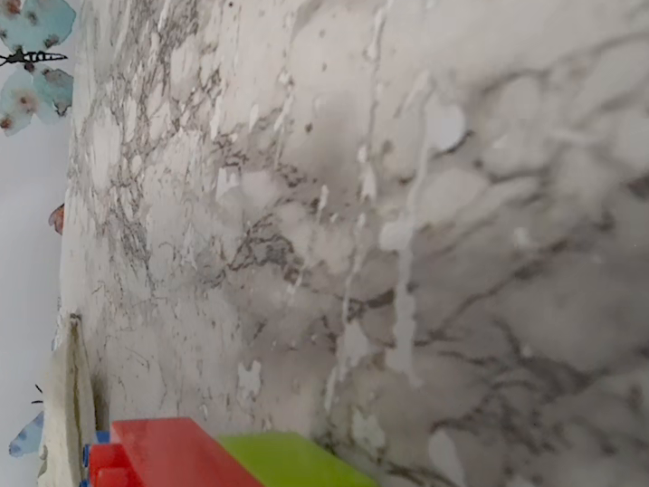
Determine whether the surface at (501, 478) is positioned farther from the camera than the surface at (224, 370). Reply YES or NO.
NO.
Which lies at the greater depth: the surface at (538, 185) or the surface at (238, 141)?
surface at (238, 141)
For this image, determine the depth of the surface at (328, 92). Answer in metres. Leave out the unit.
0.140
Of the surface at (10, 159) and the surface at (418, 403), which has the smaller depth?
surface at (418, 403)
